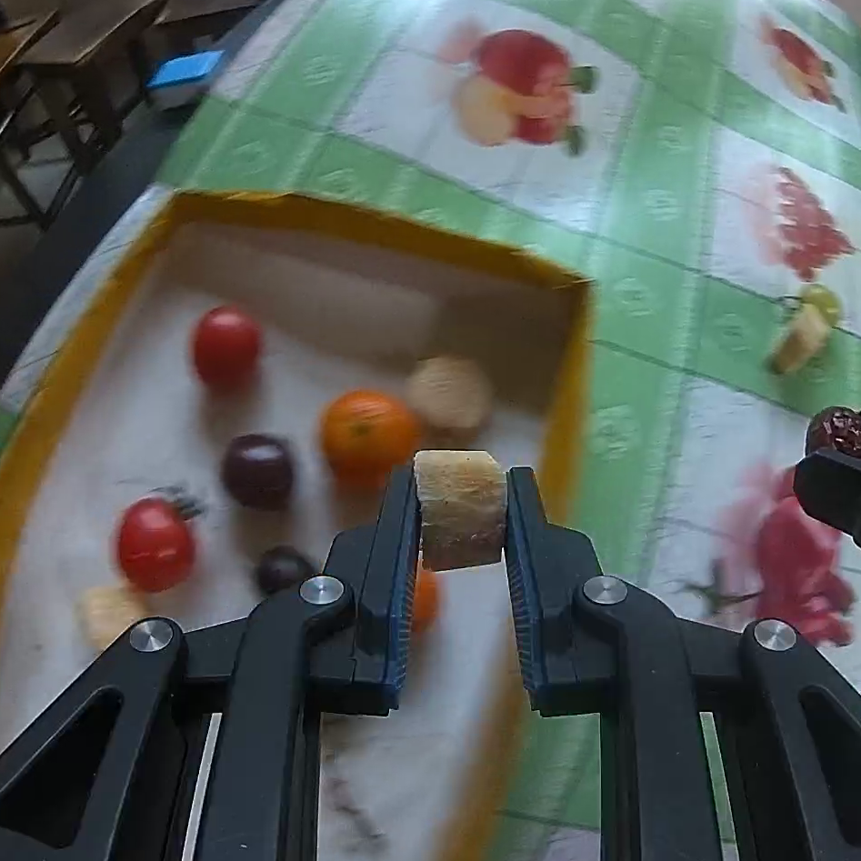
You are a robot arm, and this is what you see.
What depth would a depth sensor at the camera report for the banana chunk near (458, 510)?
That's 10.8 cm.
Can I get the width of the banana chunk near (458, 510)?
I'd put it at 1.7 cm.
